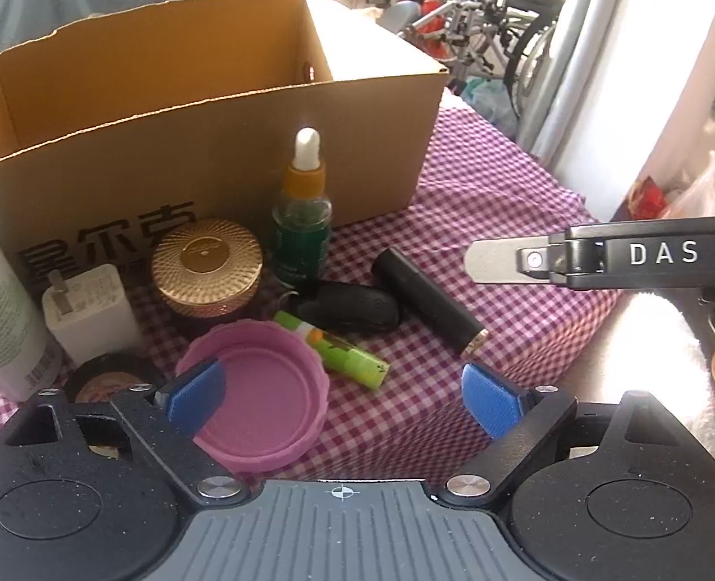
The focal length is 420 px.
From the lens, the spot at (133, 93) is about 0.298 m away.
The spot at (360, 43) sits 0.266 m from the camera.
Depth-wise, the spot at (487, 74) exceeds the spot at (610, 376) by 0.890 m.
The spot at (625, 271) appears at a camera distance of 0.114 m.
Taking depth into account, the spot at (608, 439) and the spot at (360, 43) are 0.289 m apart.
The 3D distance between the spot at (625, 271) and the spot at (295, 356) comes to 0.144 m.
Comparing how far the spot at (608, 439) and the spot at (295, 356) are from the camera, the farther is the spot at (295, 356).
